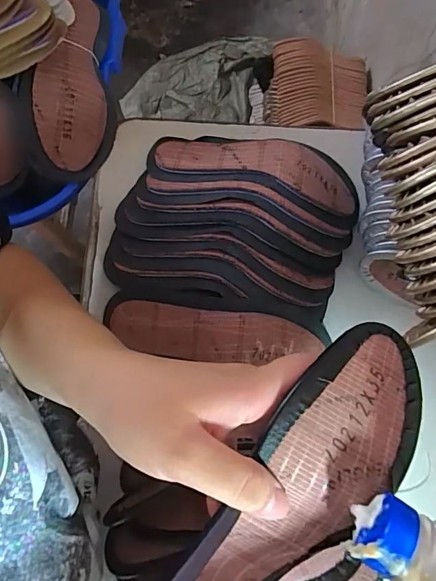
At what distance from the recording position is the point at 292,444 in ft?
0.70

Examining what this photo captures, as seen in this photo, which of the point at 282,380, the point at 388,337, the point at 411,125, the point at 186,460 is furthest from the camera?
the point at 411,125

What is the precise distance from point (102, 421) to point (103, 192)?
29.7cm

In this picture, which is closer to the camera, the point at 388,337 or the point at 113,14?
the point at 388,337

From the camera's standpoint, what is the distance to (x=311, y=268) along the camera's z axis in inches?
16.21

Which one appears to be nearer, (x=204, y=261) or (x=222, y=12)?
(x=204, y=261)

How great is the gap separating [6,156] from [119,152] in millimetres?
121

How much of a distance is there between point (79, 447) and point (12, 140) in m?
0.31

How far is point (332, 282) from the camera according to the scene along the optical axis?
42.6 cm

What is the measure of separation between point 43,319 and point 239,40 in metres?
1.30

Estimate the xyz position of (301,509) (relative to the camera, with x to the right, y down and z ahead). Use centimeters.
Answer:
(4.1, 10.8, 21.9)

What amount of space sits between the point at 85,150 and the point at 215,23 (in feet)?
3.60

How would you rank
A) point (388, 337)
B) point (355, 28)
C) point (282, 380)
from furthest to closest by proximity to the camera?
1. point (355, 28)
2. point (388, 337)
3. point (282, 380)

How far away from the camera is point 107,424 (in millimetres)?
219

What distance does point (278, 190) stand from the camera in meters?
0.40

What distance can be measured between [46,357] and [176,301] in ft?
0.57

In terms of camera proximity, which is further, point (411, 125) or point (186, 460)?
point (411, 125)

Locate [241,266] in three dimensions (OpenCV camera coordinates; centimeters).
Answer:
(2.2, -2.5, 39.9)

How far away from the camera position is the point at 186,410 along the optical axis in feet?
0.67

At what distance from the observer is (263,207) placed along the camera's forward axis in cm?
40.0

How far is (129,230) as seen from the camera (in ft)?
1.38

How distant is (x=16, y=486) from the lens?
0.765 feet

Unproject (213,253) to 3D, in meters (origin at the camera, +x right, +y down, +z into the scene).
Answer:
(-0.005, -0.038, 0.404)
